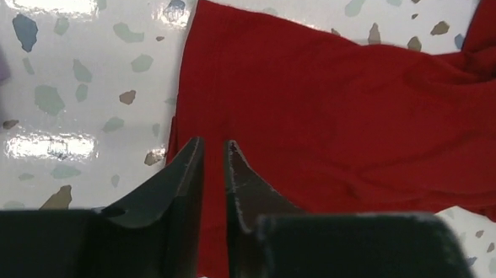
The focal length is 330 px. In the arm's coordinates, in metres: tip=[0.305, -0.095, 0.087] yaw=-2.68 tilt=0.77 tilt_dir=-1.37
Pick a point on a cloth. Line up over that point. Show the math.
Cloth: at (350, 126)
Spot straight below the gripper: (190, 116)
Error right in the picture ≈ 0.116 m
Error up in the picture ≈ -0.010 m
Picture right, in the arm's axes = (cos(yaw), sin(yaw)) = (cos(-2.68), sin(-2.68)) = (-0.895, -0.445)
Picture up, in the arm's axes = (-sin(yaw), cos(yaw)) = (0.445, -0.895)
Move = error right × picture right + error up × picture up = 0.116 × (-0.895, -0.445) + (-0.010) × (0.445, -0.895) = (-0.108, -0.043) m
Goal = tip + move = (0.305, -0.095) + (-0.108, -0.043) = (0.197, -0.138) m
Length of the move = √((-0.108)² + (-0.043)²) = 0.116 m
Lined up before moving (within 0.02 m)? 0.116 ≥ 0.02, so no
